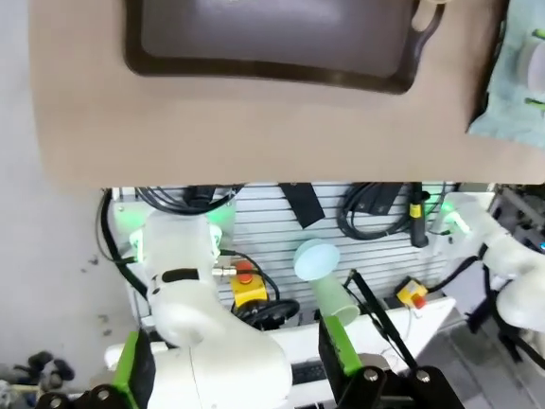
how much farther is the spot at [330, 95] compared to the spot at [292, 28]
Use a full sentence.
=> Depth-wise, the spot at [330, 95] exceeds the spot at [292, 28] by 7.1 centimetres.
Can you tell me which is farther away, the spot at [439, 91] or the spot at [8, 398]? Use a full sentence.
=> Between the spot at [439, 91] and the spot at [8, 398], the greater distance from the camera belongs to the spot at [8, 398].
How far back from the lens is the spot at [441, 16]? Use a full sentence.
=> The photo places the spot at [441, 16] at a depth of 39.1 centimetres.
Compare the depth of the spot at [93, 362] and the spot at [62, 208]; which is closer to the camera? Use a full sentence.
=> In the comparison between the spot at [93, 362] and the spot at [62, 208], the closer to the camera is the spot at [62, 208].
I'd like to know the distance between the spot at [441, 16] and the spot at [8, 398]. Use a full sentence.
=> In the real scene, the spot at [441, 16] and the spot at [8, 398] are separated by 297.1 centimetres, point to point.
